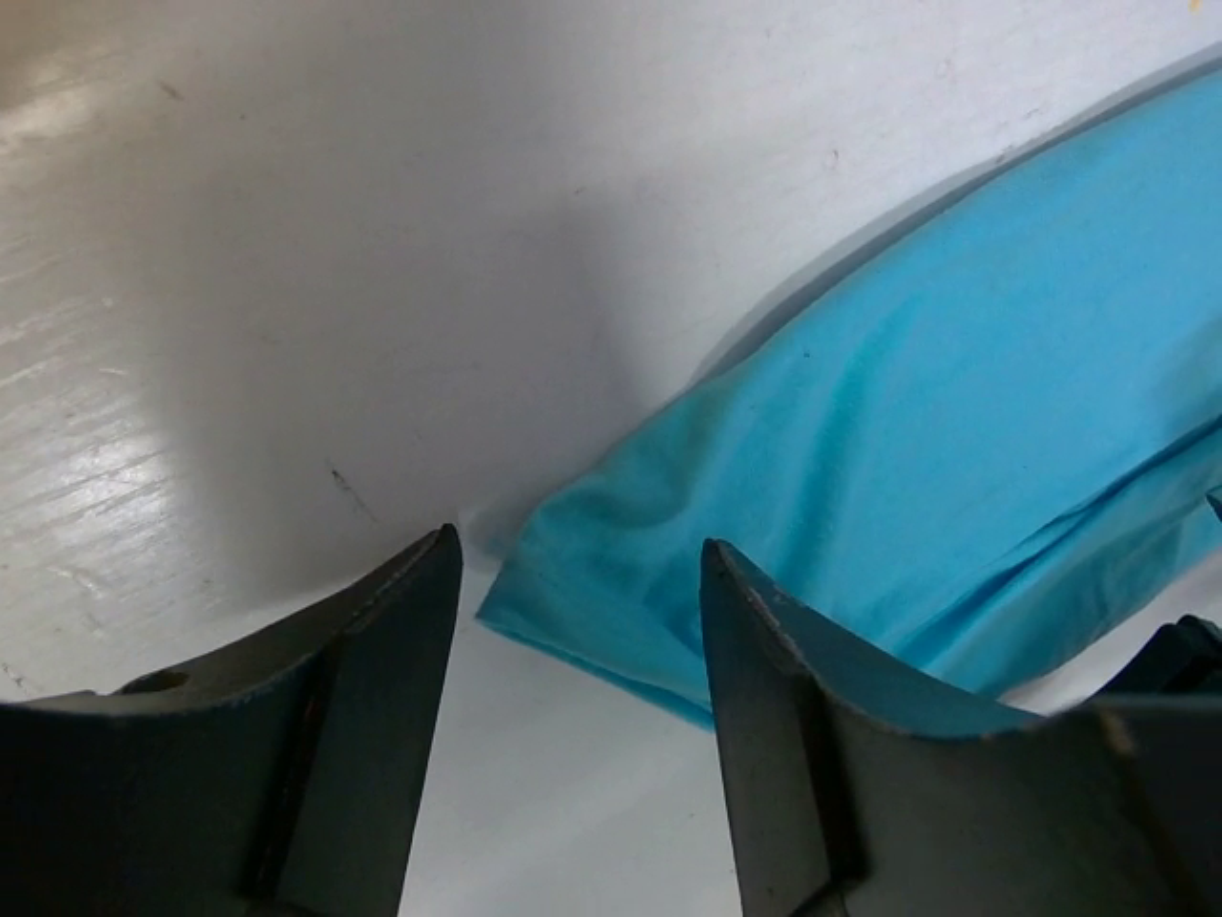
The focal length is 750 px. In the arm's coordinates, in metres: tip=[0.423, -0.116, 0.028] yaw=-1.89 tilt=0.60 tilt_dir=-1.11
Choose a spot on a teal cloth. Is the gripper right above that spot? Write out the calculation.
Teal cloth: pixel (965, 457)
Where the gripper would land: (551, 517)
Error right in the image ≈ 0.127 m
Error up in the image ≈ -0.013 m (measured parallel to the ground, though from here the point appears above the landing spot)
Image right, in the arm's axes = (cos(yaw), sin(yaw)) = (cos(-1.89), sin(-1.89)) = (-0.314, -0.949)
Image up, in the arm's axes = (-sin(yaw), cos(yaw)) = (0.949, -0.314)
Move = error right · image right + error up · image up = 0.127 · (-0.314, -0.949) + (-0.013) · (0.949, -0.314) = (-0.052, -0.116) m
Goal = tip + move = (0.423, -0.116) + (-0.052, -0.116) = (0.371, -0.232) m
Length of the move = √((-0.052)² + (-0.116)²) = 0.127 m
Lined up (within 0.02 m)? 0.127 ≥ 0.02, so no
